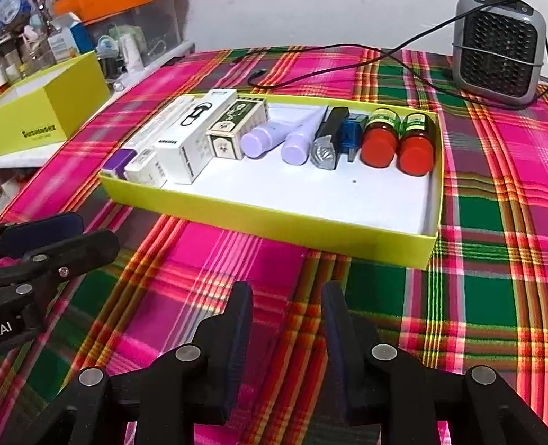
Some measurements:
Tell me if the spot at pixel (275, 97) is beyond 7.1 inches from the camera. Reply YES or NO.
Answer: YES
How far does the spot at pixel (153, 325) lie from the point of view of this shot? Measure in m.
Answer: approximately 0.198 metres
